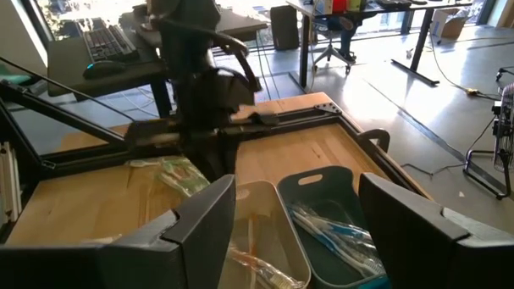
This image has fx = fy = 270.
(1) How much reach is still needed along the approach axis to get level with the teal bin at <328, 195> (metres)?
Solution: 0.350
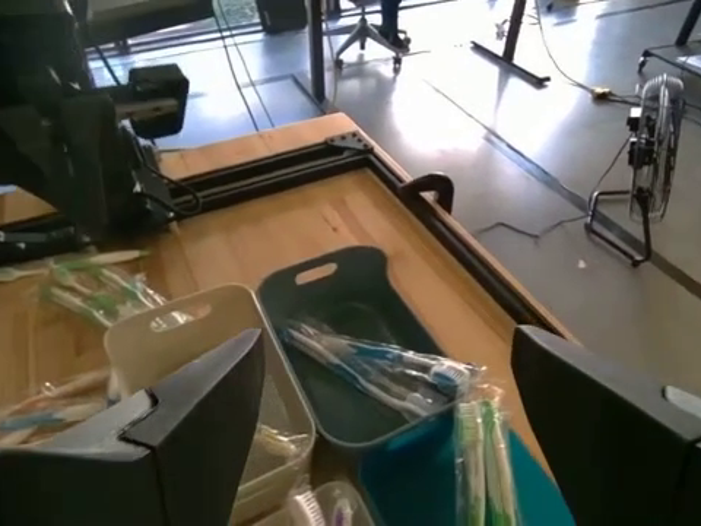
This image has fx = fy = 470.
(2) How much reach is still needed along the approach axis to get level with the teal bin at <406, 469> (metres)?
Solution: 0.209
